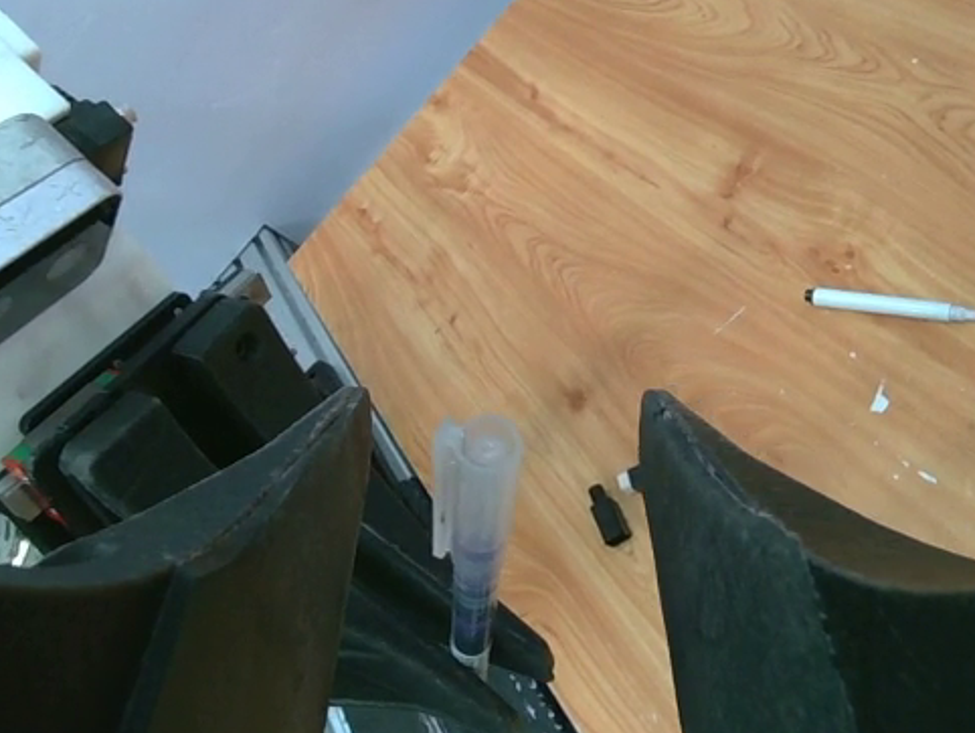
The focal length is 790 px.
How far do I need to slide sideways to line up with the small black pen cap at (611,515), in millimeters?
62 mm to the right
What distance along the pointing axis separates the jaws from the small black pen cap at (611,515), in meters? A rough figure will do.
~0.11 m
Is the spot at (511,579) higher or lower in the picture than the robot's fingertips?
lower
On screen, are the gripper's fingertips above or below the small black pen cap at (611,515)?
above
